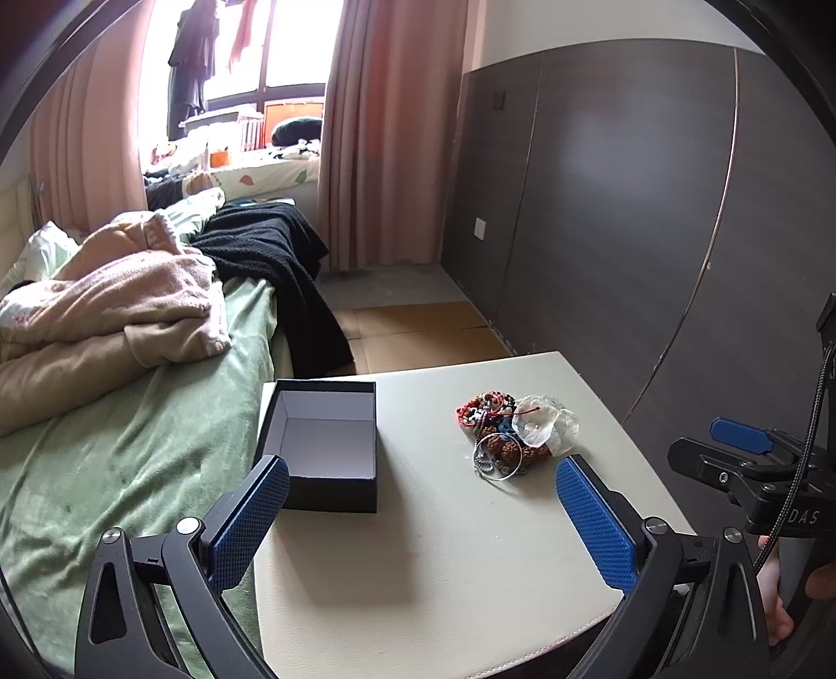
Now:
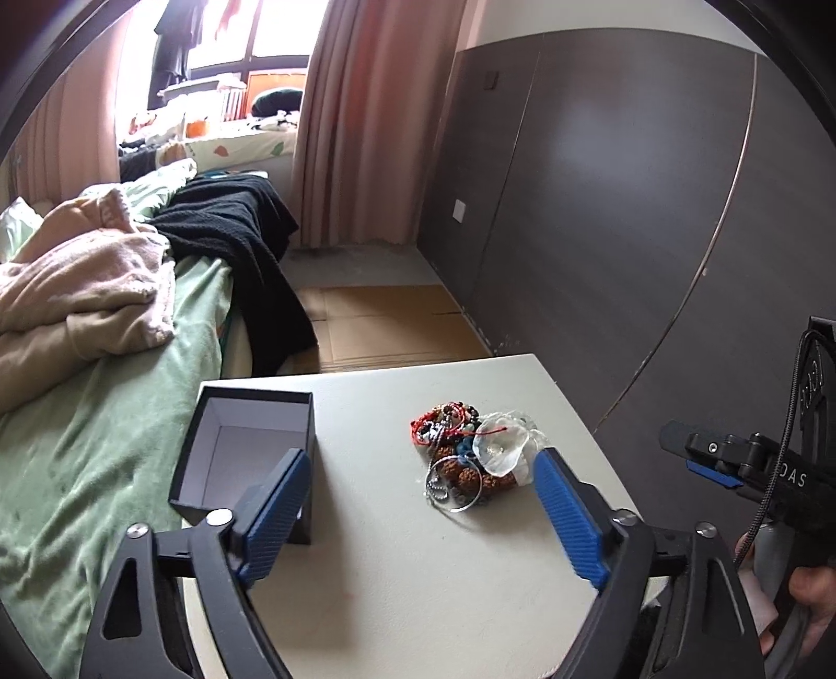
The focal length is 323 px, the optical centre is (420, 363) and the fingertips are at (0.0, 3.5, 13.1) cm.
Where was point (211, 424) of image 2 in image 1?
[281, 416]
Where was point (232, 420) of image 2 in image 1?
[299, 412]
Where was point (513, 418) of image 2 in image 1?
[545, 399]
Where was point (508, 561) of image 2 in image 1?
[549, 521]
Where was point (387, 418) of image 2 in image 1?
[435, 407]
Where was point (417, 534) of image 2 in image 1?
[468, 501]
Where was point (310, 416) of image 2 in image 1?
[374, 404]
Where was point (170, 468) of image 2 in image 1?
[239, 457]
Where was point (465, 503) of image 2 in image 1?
[508, 473]
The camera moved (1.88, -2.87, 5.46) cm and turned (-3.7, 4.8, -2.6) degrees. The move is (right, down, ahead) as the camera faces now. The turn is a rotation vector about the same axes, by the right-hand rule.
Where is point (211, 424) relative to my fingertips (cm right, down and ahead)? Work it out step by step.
In image 1: (281, 416)
Lens distortion: too large to triangulate
Depth ≈ 24.7 cm
Right of the camera ≈ -19.2 cm
Down from the camera ≈ 5.7 cm
From the fingertips = (right, down, depth) - fingertips = (-19.2, 5.7, 24.7) - (0.0, 3.5, 13.1) = (-19.2, 2.2, 11.6) cm
Between the fingers? no
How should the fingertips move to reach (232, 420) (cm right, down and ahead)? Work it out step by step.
In image 1: (299, 412)
Lens distortion: too large to triangulate
Depth ≈ 26.7 cm
Right of the camera ≈ -18.1 cm
Down from the camera ≈ 5.5 cm
From the fingertips = (right, down, depth) - fingertips = (-18.1, 5.5, 26.7) - (0.0, 3.5, 13.1) = (-18.1, 2.0, 13.6) cm
Between the fingers? no
